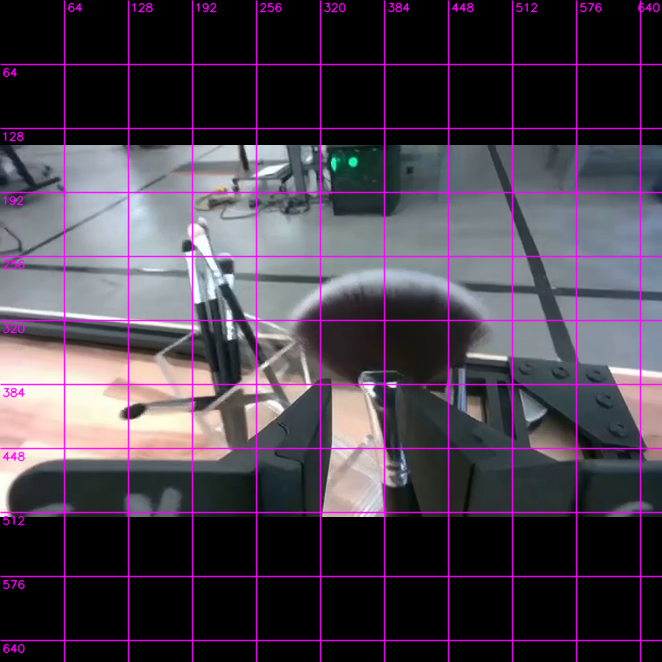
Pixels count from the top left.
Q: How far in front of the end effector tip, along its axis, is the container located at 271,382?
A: around 6 centimeters
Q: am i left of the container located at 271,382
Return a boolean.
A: false
